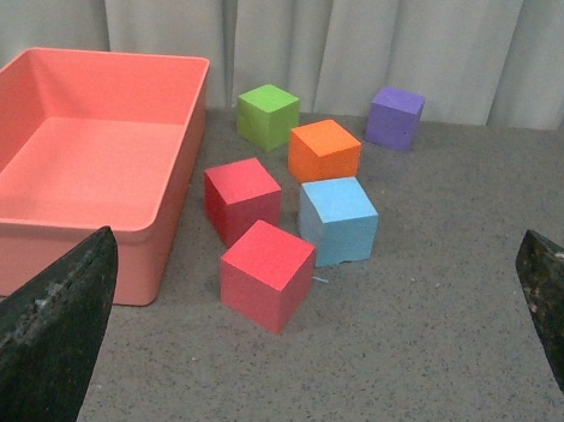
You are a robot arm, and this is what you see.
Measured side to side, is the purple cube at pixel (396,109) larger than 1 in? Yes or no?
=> yes
